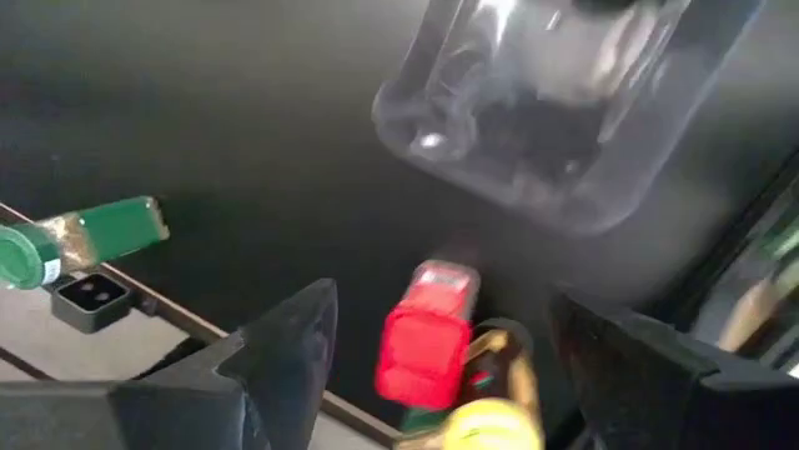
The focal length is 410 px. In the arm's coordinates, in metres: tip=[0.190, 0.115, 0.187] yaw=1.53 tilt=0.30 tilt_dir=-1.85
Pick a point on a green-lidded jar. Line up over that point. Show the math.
Green-lidded jar: pixel (51, 248)
Going straight down, the gripper lands at: (502, 179)
Error right in the picture ≈ -0.303 m
Error up in the picture ≈ -0.047 m
Picture right, in the arm's axes = (cos(yaw), sin(yaw)) = (cos(1.53), sin(1.53)) = (0.041, 0.999)
Picture up, in the arm's axes = (-sin(yaw), cos(yaw)) = (-0.999, 0.041)
Move = error right × picture right + error up × picture up = -0.303 × (0.041, 0.999) + (-0.047) × (-0.999, 0.041) = (0.035, -0.305) m
Goal = tip + move = (0.190, 0.115) + (0.035, -0.305) = (0.225, -0.190) m
Length of the move = √(0.035² + (-0.305)²) = 0.307 m
Already lined up (within 0.02 m)? 0.307 ≥ 0.02, so no
